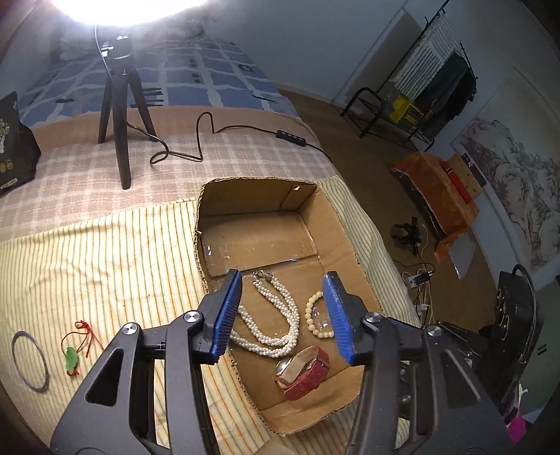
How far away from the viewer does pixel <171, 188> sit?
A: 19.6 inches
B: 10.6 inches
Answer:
B
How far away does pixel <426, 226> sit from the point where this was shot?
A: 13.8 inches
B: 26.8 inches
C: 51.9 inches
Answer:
C
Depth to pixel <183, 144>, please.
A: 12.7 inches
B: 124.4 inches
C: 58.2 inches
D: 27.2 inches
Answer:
A
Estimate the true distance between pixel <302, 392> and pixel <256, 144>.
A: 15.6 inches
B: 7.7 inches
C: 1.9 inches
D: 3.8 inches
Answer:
A
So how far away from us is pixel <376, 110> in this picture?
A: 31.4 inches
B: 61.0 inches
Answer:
B
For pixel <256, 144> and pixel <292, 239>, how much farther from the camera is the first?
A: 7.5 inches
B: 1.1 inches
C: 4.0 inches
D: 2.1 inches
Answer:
C
